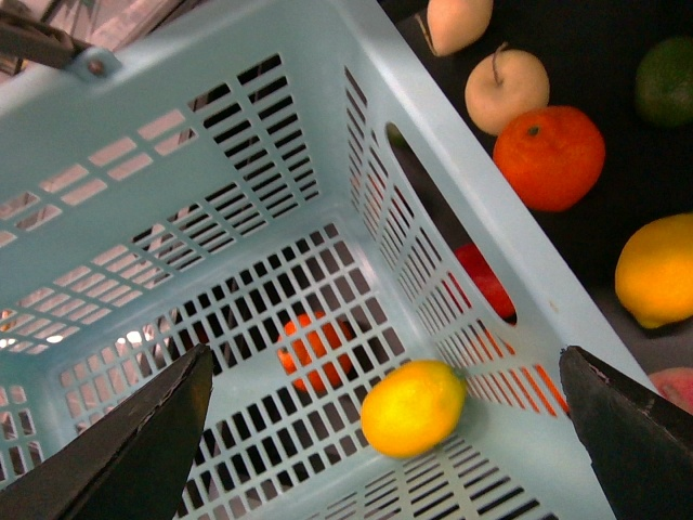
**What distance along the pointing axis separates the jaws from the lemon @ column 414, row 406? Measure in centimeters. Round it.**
12 cm

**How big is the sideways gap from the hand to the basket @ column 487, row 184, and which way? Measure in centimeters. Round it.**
4 cm right

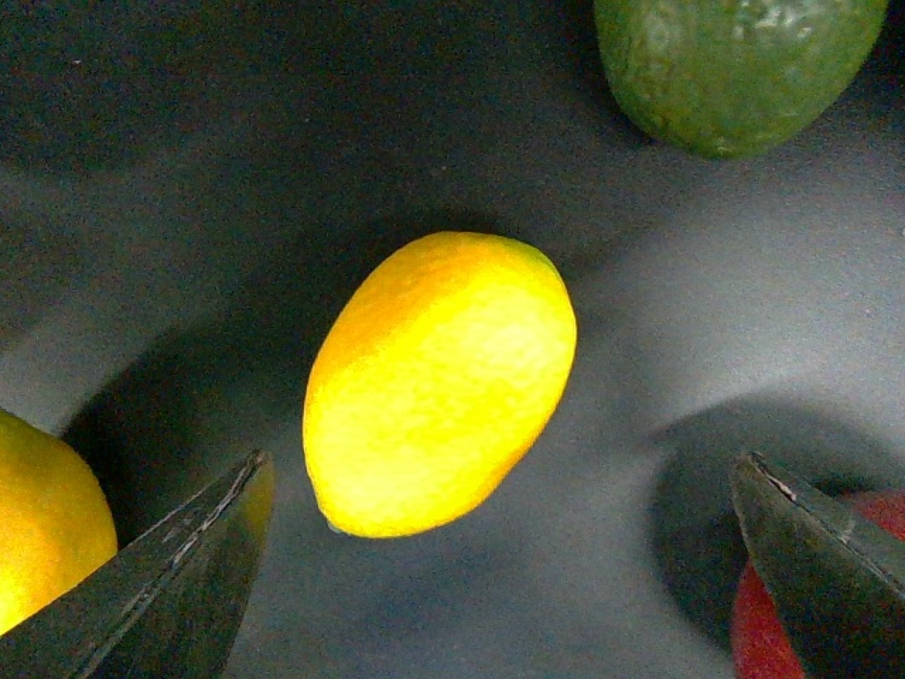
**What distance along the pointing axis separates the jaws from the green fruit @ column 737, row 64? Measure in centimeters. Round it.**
4 cm

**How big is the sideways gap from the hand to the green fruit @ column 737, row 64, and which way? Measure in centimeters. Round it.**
5 cm right

